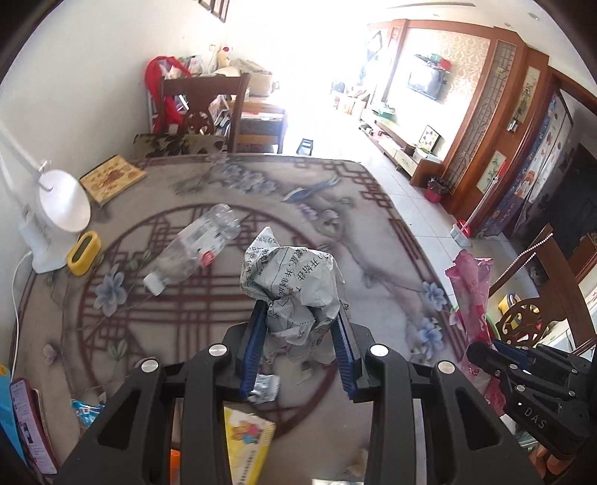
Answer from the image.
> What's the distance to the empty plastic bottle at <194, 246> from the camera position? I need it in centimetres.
29.7
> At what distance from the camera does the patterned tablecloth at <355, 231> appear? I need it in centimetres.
45.1
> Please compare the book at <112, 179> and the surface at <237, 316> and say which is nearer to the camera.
surface at <237, 316>
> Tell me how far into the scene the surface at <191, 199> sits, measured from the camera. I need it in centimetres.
43.3
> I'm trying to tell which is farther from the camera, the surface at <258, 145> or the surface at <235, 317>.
surface at <258, 145>
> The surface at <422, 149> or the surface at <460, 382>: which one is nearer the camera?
surface at <460, 382>
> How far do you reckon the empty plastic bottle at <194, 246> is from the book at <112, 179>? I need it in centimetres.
41.1
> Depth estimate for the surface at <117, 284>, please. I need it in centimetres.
27.8
